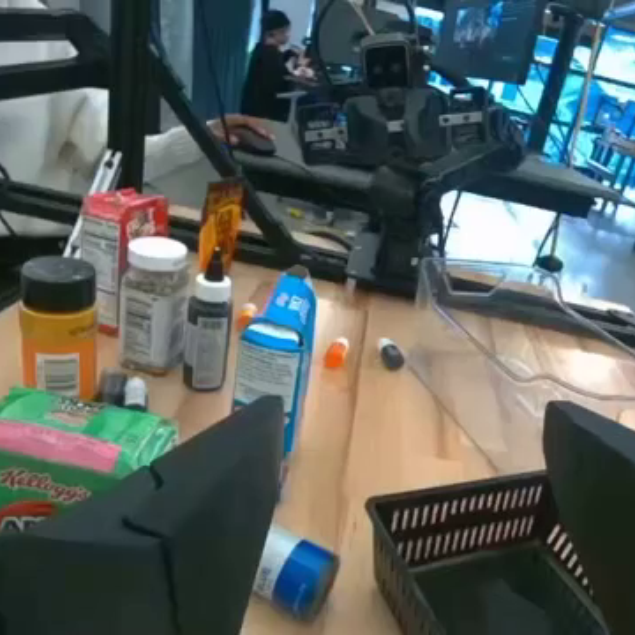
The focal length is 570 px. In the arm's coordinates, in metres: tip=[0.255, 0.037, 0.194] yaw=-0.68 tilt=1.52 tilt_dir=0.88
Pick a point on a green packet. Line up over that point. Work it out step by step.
Green packet: at (48, 448)
Where the gripper would land: below the image
Offset right in the image ≈ -0.113 m
Offset up in the image ≈ 0.081 m
Image right, in the arm's axes = (cos(yaw), sin(yaw)) = (cos(-0.68), sin(-0.68)) = (0.778, -0.629)
Image up, in the arm's axes = (-sin(yaw), cos(yaw)) = (0.629, 0.778)
Move = offset right × image right + offset up × image up = -0.113 × (0.778, -0.629) + 0.081 × (0.629, 0.778) = (-0.037, 0.134) m
Goal = tip + move = (0.255, 0.037) + (-0.037, 0.134) = (0.218, 0.171) m
Distance to move = √((-0.037)² + 0.134²) = 0.139 m
Already lined up (within 0.02 m)? 0.139 ≥ 0.02, so no
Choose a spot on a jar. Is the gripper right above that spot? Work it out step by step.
Jar: at (154, 283)
Where the gripper would land: below the image
Offset right in the image ≈ -0.153 m
Offset up in the image ≈ 0.312 m
Image right, in the arm's axes = (cos(yaw), sin(yaw)) = (cos(-0.68), sin(-0.68)) = (0.778, -0.629)
Image up, in the arm's axes = (-sin(yaw), cos(yaw)) = (0.629, 0.778)
Move = offset right × image right + offset up × image up = -0.153 × (0.778, -0.629) + 0.312 × (0.629, 0.778) = (0.077, 0.339) m
Goal = tip + move = (0.255, 0.037) + (0.077, 0.339) = (0.332, 0.376) m
Distance to move = √(0.077² + 0.339²) = 0.348 m
Lined up (within 0.02 m)? 0.348 ≥ 0.02, so no
